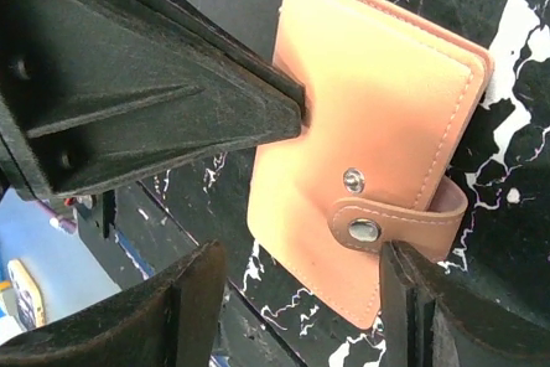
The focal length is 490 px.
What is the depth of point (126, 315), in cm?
8.6
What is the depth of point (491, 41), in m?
0.134
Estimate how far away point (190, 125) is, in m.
0.152
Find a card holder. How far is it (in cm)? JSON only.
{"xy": [394, 83], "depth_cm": 13.8}
